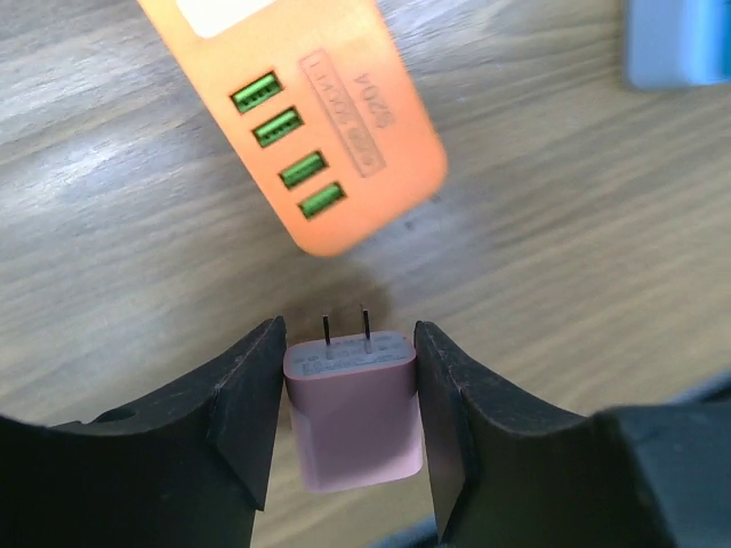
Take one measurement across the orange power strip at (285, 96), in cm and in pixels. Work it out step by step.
Actual size ≈ 4.8 cm
Edge pixels: (226, 135), (387, 31)
Size in the image = sqrt((387 - 226)^2 + (135 - 31)^2) = 192 px
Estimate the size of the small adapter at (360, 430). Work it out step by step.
Actual size ≈ 4.6 cm
Edge pixels: (346, 337), (368, 484)
Size in the image = sqrt((368 - 346)^2 + (484 - 337)^2) = 149 px
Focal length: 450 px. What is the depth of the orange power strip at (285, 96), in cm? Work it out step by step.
Distance from the camera = focal length * actual size / size in the image = 450 * 4.8 / 192 = 11.2 cm
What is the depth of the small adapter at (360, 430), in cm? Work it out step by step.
Distance from the camera = focal length * actual size / size in the image = 450 * 4.6 / 149 = 13.9 cm
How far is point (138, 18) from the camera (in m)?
0.123
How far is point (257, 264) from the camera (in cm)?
15.1
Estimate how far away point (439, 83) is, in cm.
14.8
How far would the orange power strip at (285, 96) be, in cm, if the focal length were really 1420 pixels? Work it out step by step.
Distance from the camera = focal length * actual size / size in the image = 1420 * 4.8 / 192 = 35.5 cm
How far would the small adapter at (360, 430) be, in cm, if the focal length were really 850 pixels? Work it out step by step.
Distance from the camera = focal length * actual size / size in the image = 850 * 4.6 / 149 = 26.2 cm
